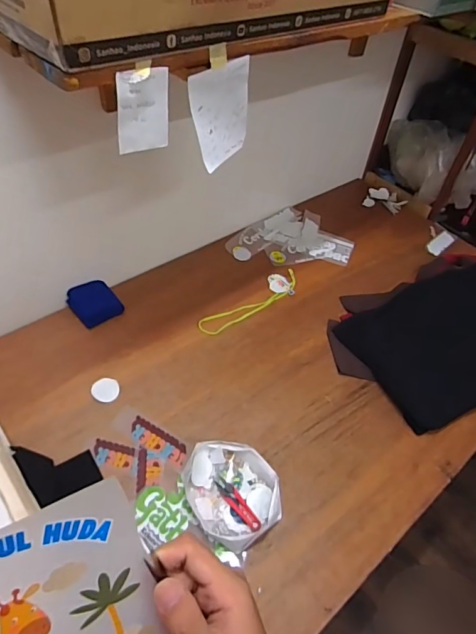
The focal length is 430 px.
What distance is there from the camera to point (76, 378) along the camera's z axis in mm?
996

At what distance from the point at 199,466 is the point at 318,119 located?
1120 mm

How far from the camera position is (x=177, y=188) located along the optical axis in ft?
3.906

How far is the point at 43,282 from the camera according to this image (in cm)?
108.3

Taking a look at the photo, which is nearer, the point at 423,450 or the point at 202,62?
the point at 202,62

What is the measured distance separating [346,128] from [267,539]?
4.323 ft

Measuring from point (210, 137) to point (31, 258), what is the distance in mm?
596

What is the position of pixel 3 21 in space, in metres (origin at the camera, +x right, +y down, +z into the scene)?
(-0.311, -0.391, 0.571)

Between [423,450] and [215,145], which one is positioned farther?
[423,450]

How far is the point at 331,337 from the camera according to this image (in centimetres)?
114.0

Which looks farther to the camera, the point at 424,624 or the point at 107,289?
the point at 424,624

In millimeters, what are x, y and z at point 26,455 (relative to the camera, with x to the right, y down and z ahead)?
(-410, 268, 833)

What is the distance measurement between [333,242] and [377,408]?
0.608 metres

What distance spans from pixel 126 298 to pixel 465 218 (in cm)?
121.0

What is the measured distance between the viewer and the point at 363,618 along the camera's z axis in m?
1.399

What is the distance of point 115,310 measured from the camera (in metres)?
1.127

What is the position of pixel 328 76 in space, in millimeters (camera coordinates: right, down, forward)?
(269, -713, 1279)

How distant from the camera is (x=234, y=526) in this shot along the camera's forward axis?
80.0cm

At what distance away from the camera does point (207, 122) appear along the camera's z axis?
2.198 feet

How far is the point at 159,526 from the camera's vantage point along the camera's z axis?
798 mm

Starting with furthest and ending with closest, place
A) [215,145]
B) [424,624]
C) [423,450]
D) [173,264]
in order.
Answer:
[424,624] → [173,264] → [423,450] → [215,145]

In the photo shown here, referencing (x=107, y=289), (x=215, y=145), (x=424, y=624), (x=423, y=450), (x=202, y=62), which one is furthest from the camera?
(x=424, y=624)

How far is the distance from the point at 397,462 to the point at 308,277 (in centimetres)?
57.6
